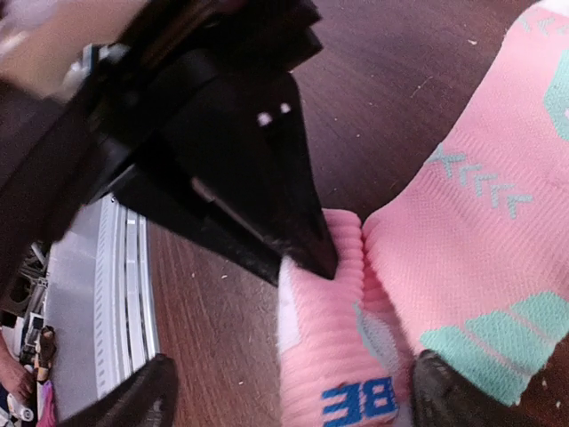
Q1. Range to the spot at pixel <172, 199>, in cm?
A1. 8.3 cm

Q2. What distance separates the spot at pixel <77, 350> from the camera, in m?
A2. 0.293 m

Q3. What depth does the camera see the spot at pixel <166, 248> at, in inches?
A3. 9.2 in

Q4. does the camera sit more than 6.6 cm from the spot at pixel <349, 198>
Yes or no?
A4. Yes

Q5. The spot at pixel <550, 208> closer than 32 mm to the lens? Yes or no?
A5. No

